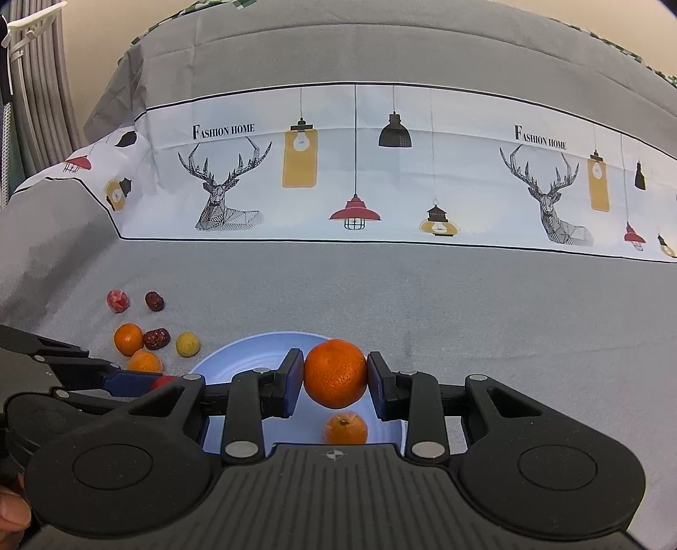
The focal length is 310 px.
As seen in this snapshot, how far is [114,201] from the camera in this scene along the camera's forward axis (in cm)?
46.4

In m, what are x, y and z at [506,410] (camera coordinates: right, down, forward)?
(0.048, 0.036, 0.075)

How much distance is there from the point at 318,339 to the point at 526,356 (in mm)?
224

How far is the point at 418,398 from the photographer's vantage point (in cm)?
8.3

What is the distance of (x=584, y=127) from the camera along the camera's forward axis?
449 mm

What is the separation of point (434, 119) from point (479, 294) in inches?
12.89

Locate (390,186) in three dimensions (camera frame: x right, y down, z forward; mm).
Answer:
(95, -165, 520)

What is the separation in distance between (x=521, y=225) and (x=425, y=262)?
0.735 ft

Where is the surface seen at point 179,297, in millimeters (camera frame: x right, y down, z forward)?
(-205, 18, 386)

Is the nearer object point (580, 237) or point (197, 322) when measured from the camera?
point (197, 322)

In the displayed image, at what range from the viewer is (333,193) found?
0.528 metres

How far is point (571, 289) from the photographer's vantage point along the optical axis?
36.8 cm

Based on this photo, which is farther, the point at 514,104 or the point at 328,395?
the point at 514,104

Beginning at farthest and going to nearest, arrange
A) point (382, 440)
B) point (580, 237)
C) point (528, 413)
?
point (580, 237)
point (382, 440)
point (528, 413)

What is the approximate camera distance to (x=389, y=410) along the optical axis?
9.7 cm

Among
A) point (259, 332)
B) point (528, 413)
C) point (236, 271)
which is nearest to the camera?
point (528, 413)

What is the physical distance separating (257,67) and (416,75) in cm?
29.3

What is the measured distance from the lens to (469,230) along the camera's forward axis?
0.479m

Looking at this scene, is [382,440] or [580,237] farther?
[580,237]

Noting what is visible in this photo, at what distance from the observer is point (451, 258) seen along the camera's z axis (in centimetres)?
43.0

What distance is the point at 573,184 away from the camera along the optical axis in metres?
0.480

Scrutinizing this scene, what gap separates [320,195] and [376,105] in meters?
0.194

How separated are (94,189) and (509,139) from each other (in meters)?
0.750
